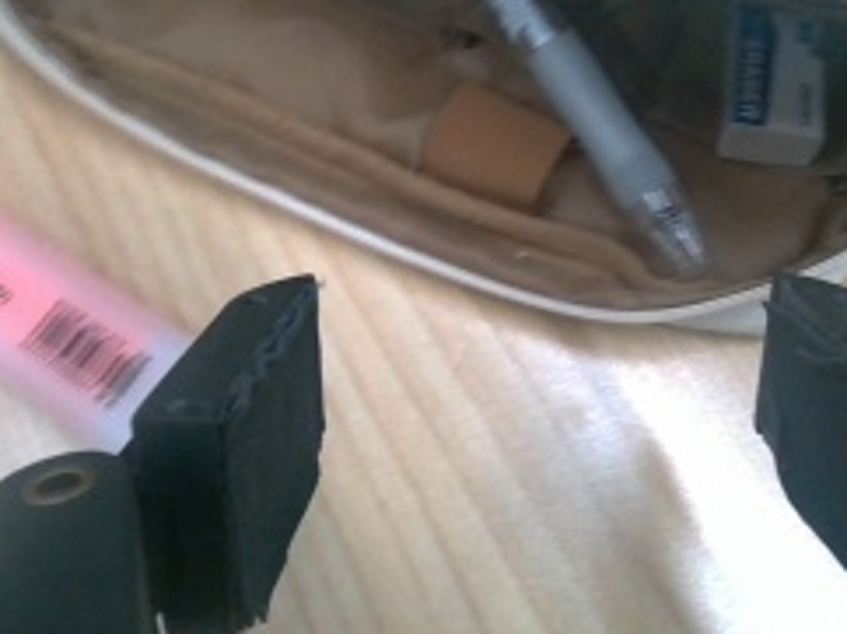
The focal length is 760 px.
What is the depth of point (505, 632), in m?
0.129
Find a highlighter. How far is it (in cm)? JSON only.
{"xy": [1, 292], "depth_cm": 14.0}
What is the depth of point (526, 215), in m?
0.149
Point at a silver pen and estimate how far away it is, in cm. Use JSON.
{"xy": [642, 187], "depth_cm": 14.3}
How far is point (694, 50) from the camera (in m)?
0.166
